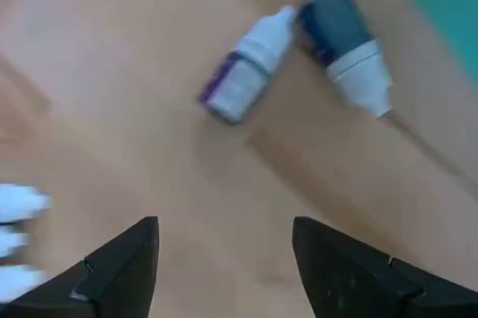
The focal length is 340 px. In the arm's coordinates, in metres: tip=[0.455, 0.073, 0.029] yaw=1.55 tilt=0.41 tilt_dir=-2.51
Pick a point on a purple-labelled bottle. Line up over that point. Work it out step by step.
Purple-labelled bottle: at (244, 69)
Spot straight below the gripper: (247, 220)
Offset right in the picture ~ 0.001 m
Offset up in the picture ~ 0.057 m
Picture right, in the arm's axes = (cos(yaw), sin(yaw)) = (cos(1.55), sin(1.55)) = (0.021, 1.000)
Picture up, in the arm's axes = (-sin(yaw), cos(yaw)) = (-1.000, 0.021)
Move = offset right * picture right + offset up * picture up = 0.001 * (0.021, 1.000) + 0.057 * (-1.000, 0.021) = (-0.057, 0.002) m
Goal = tip + move = (0.455, 0.073) + (-0.057, 0.002) = (0.398, 0.075) m
Distance to move = sqrt((-0.057)**2 + 0.002**2) = 0.057 m
Already lined up (within 0.02 m)? 0.057 >= 0.02, so no
